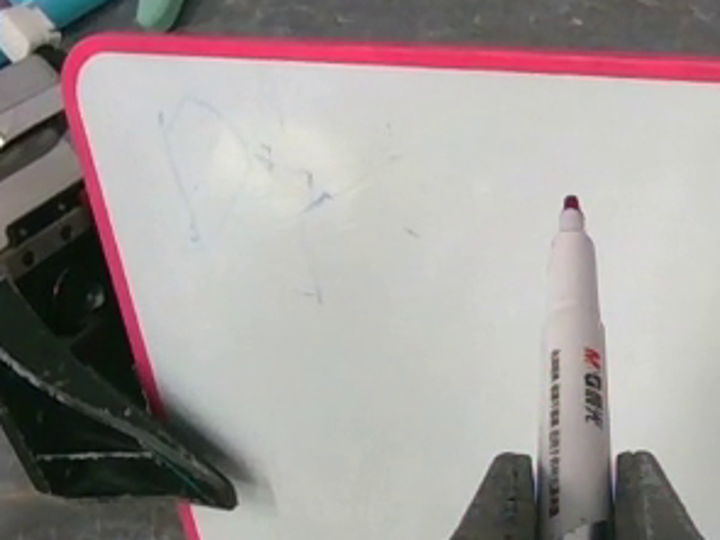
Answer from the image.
Where along the depth axis is the surface at (x=640, y=177), counting from the camera? Measure in cm. A rough figure will do.
Close to 29 cm.
Tell me the distance from the viewpoint to the surface at (x=186, y=257). Measure in cm. A rough figure will do.
The depth is 40 cm.
For the marker at (x=574, y=350) and the surface at (x=294, y=116), which is farther from the camera?
The surface at (x=294, y=116) is further.
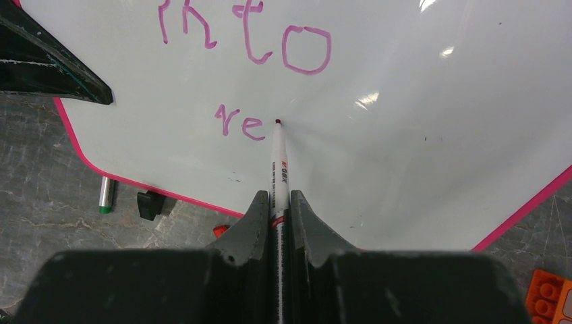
Where along the depth axis is the white marker at (x=278, y=155), counting from the camera? Measure in cm. A rough figure will do.
Close to 16 cm.
Tell me the distance from the viewpoint to the surface at (x=276, y=52). Measure in cm. A rough figure will do.
The depth is 16 cm.
For the surface at (x=40, y=196) and the surface at (x=454, y=131), which is farther from the camera?
The surface at (x=40, y=196) is further.
